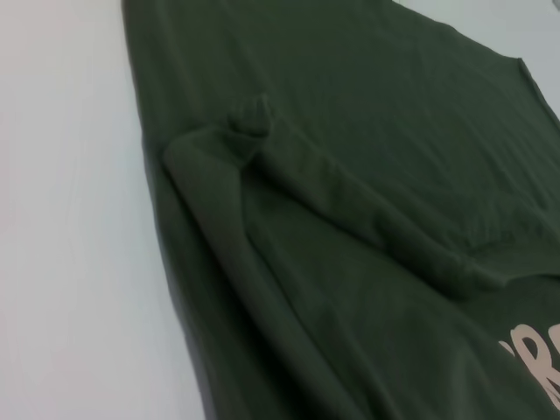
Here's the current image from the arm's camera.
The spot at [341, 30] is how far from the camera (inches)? about 16.6 in
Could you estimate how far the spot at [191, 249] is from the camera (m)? about 0.221 m
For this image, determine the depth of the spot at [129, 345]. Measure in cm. about 18.5 cm
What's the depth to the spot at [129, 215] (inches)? about 8.5 in
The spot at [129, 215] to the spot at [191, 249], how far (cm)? about 2.8 cm
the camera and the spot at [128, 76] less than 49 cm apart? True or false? true
